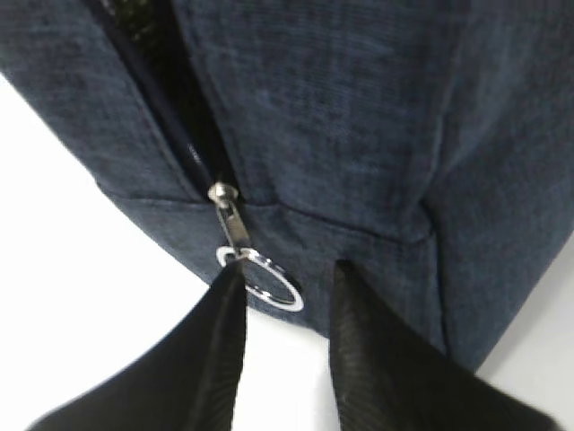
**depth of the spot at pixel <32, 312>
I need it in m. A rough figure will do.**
0.22 m.

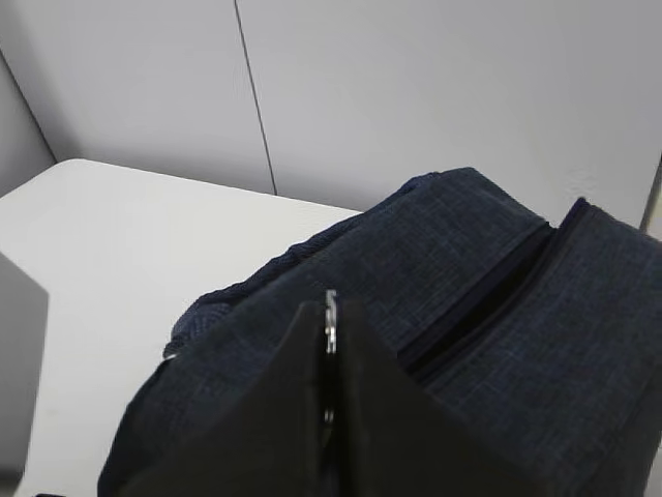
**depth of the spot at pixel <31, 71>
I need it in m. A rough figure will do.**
0.76 m.

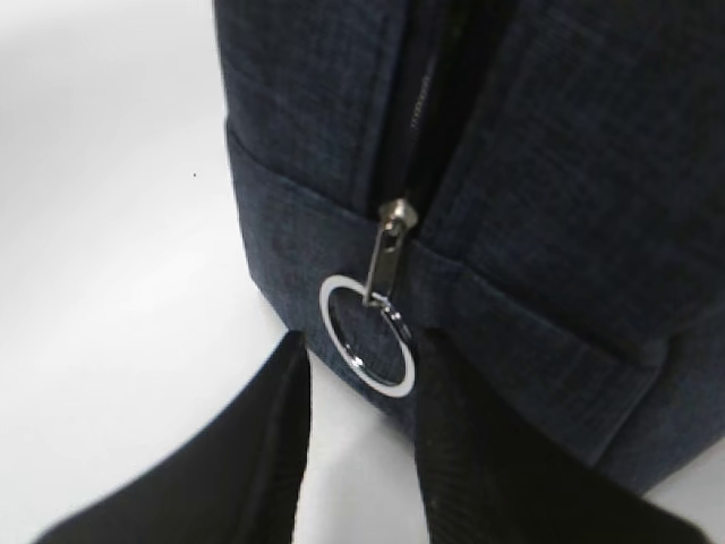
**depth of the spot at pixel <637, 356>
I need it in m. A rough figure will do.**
0.09 m.

